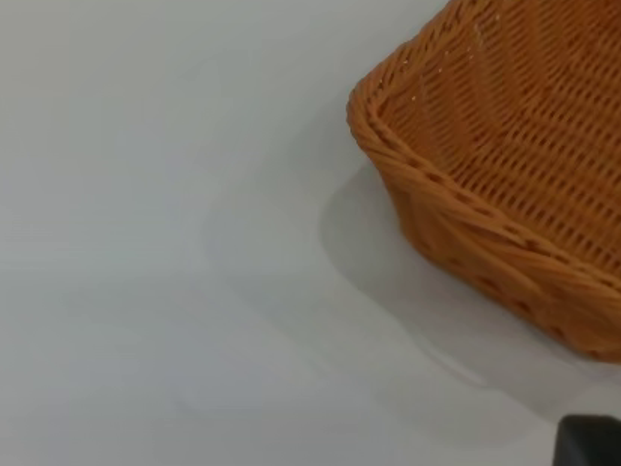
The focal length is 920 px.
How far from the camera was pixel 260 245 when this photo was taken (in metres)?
0.507

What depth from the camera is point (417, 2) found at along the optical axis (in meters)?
0.618

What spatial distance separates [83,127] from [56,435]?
7.80 inches

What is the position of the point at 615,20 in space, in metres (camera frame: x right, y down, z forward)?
(0.186, -0.130, 0.585)

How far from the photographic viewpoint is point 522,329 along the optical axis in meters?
0.479

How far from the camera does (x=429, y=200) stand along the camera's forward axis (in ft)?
1.295

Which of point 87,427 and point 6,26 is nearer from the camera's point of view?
point 87,427

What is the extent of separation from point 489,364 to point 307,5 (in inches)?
10.95

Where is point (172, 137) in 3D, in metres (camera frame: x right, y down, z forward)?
(-0.083, -0.057, 0.551)

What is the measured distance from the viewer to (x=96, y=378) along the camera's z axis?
46.0 centimetres

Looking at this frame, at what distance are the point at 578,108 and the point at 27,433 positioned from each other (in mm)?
350

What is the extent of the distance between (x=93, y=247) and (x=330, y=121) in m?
0.161

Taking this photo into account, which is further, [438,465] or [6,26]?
[6,26]

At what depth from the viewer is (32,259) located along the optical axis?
500 mm

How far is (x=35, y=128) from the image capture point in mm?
554

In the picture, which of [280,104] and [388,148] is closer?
[388,148]

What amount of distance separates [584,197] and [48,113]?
0.315m

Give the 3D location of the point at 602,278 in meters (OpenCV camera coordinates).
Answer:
(0.117, 0.019, 0.378)

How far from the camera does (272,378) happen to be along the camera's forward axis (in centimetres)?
46.2

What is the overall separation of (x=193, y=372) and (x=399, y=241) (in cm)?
13.6

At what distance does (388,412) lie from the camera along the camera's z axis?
45.2 centimetres
